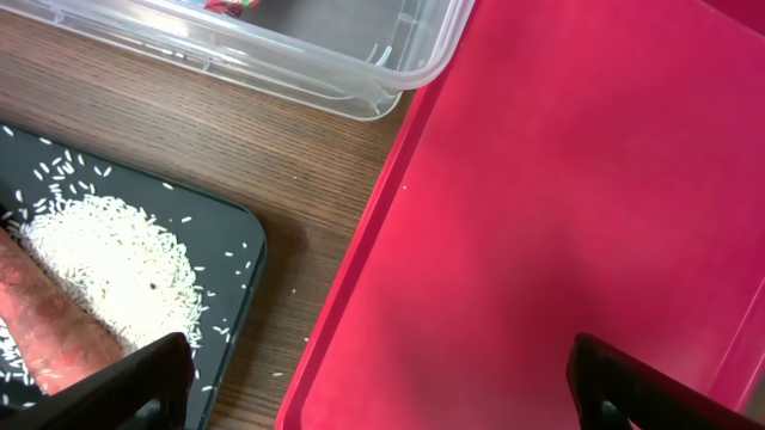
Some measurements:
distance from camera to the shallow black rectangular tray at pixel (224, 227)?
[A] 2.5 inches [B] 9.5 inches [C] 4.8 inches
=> [B] 9.5 inches
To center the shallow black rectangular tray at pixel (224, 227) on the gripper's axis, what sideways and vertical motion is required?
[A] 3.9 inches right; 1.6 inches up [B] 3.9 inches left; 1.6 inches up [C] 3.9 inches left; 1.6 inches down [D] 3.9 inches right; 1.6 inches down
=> [C] 3.9 inches left; 1.6 inches down
